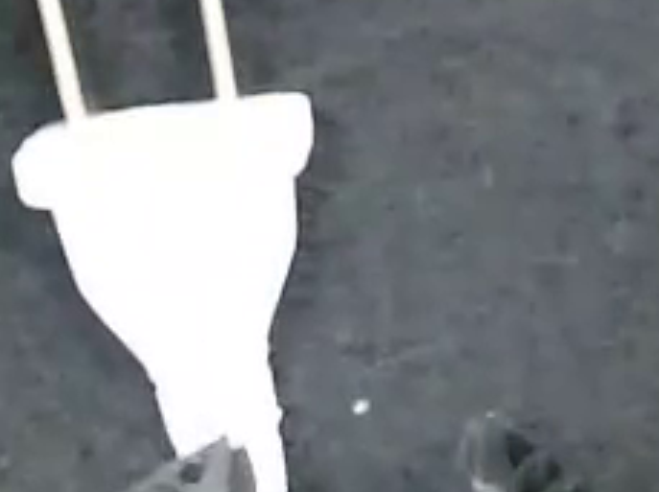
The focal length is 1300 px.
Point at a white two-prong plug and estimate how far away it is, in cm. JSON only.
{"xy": [171, 197], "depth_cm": 11.3}
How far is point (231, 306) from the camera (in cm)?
11.7
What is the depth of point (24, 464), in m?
0.125
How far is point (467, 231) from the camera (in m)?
0.126
